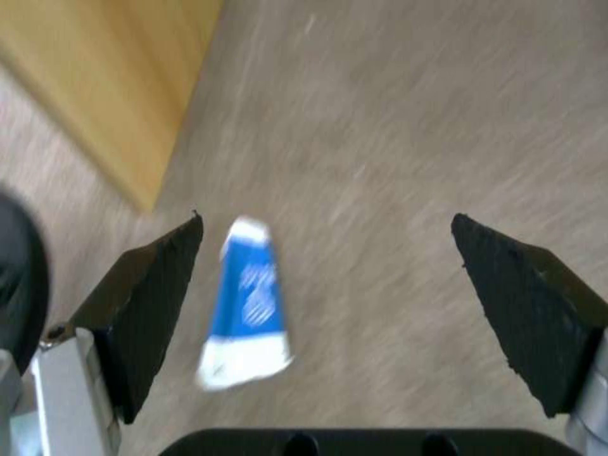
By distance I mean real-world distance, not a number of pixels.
The estimated distance from pixel column 163, row 380 to pixel column 468, row 118 is 16 inches.
In this image, the depth of pixel column 163, row 380 is roughly 12 inches.
Going straight from pixel column 188, row 125 to pixel column 243, row 97 covers 3 inches.
From the lens, pixel column 188, row 125 is about 17 inches away.
In camera coordinates, pixel column 243, row 97 has a depth of 17 inches.
